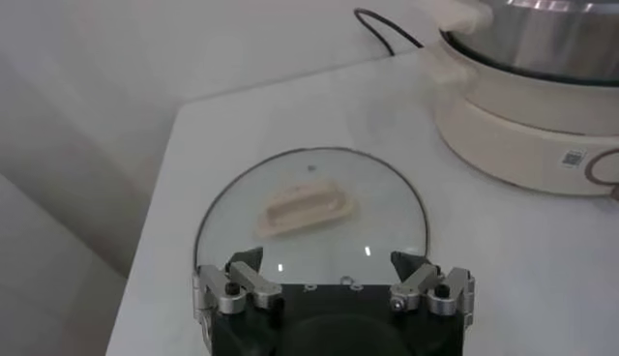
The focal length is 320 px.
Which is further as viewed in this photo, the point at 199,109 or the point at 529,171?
the point at 199,109

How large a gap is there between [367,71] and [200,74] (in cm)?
32.6

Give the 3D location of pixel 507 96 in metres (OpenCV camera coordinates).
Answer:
(0.204, -0.086, 0.328)

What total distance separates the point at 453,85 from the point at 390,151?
0.444 feet

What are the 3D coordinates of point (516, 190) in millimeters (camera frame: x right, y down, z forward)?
(250, 13, 384)

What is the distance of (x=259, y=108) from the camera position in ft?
1.944

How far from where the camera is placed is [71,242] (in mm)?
627

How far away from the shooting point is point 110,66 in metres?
0.571

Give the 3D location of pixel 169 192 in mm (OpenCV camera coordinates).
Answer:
(-210, 18, 470)

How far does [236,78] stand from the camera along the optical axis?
2.080 feet

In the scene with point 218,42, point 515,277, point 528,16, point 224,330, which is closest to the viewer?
point 224,330

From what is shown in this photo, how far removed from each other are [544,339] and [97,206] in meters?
0.884

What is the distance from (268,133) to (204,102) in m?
0.196

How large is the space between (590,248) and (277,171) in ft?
1.207

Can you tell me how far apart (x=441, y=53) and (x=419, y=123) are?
0.454ft

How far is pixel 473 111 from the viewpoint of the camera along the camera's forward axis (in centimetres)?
37.4

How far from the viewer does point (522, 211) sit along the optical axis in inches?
14.29

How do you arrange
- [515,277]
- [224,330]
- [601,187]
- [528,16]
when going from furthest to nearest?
[601,187]
[515,277]
[528,16]
[224,330]

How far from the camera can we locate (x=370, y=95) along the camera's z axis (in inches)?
22.56

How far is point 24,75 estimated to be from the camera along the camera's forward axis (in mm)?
553

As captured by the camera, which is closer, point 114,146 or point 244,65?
point 244,65

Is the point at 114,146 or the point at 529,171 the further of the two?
the point at 114,146

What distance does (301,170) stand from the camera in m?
0.447
